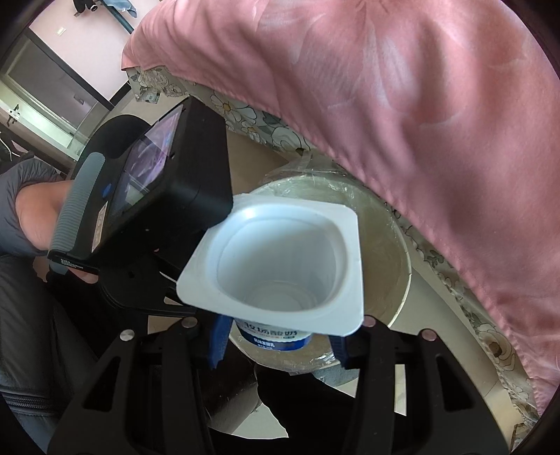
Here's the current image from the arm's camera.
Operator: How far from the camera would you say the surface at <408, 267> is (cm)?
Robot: It's 20.5 cm away.
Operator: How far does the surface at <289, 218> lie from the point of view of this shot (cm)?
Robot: Estimated at 9.6 cm.
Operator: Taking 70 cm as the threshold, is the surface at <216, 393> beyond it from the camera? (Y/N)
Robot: N
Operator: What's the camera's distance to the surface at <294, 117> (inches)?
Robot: 6.0 in from the camera.
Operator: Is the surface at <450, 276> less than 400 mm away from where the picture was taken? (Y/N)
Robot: Y
